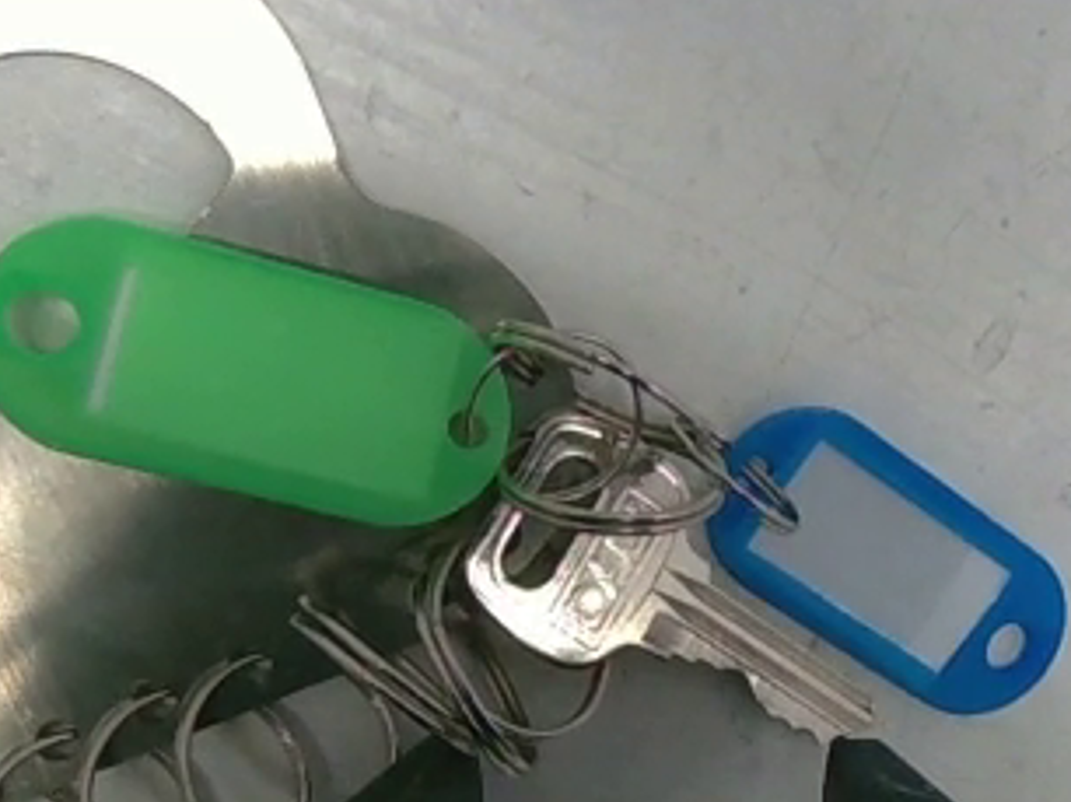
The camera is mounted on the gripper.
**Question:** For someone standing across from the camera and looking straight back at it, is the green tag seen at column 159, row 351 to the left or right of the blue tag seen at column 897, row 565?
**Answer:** right

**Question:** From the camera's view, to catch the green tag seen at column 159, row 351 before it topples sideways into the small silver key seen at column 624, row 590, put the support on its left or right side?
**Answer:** right

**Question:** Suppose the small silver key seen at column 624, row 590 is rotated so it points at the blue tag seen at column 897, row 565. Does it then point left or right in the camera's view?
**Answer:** right

